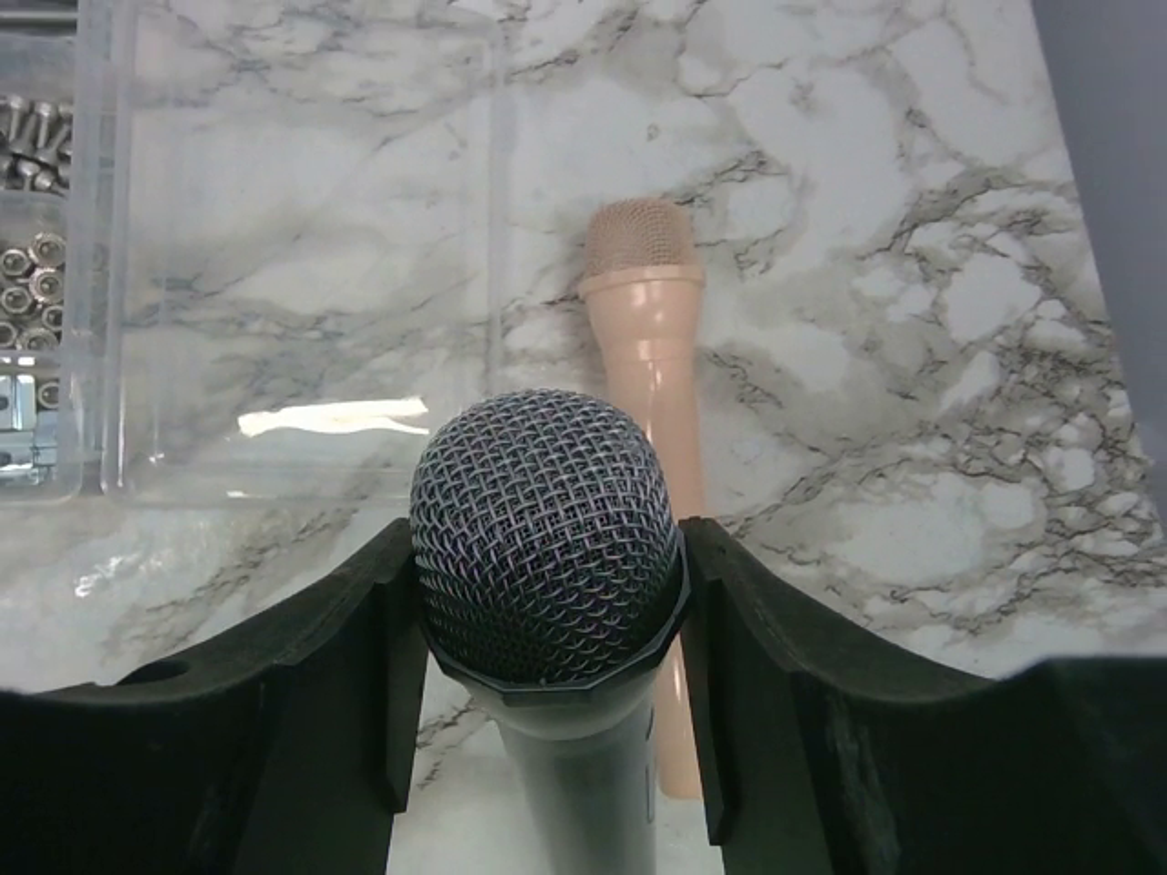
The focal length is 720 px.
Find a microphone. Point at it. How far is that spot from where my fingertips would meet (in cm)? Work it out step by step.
Where the fingertips would meet: pixel (559, 536), depth ≈ 14.9 cm
Microphone: pixel (553, 578), depth ≈ 10.7 cm
Forward = object depth − fingertip depth = 10.7 − 14.9 = -4.2 cm
Right of the fingertips ≈ 0.1 cm
Down from the fingertips ≈ 0.1 cm
Total distance = √(forward² + right² + down²) = √((-4.2)² + 0.1² + 0.1²) = 4.2 cm
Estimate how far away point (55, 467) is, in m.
0.25
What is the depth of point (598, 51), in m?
0.32
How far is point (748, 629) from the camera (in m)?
0.09
